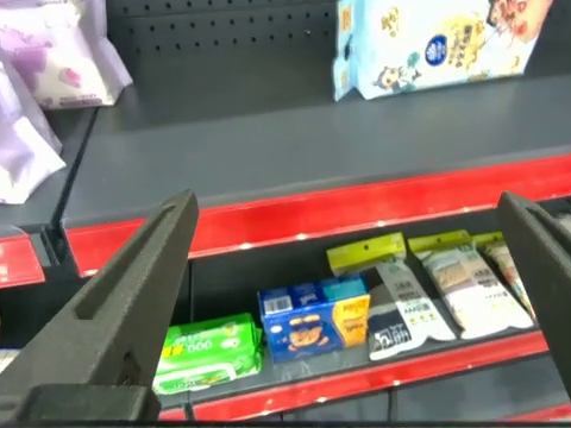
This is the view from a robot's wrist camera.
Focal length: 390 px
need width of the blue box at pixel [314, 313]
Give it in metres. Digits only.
0.158
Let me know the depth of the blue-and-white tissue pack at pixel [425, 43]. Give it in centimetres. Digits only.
39.7
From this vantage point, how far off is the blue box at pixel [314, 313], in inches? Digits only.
22.4
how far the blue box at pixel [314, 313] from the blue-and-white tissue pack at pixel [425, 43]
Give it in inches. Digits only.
14.9
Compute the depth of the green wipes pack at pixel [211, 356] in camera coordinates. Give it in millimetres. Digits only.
566
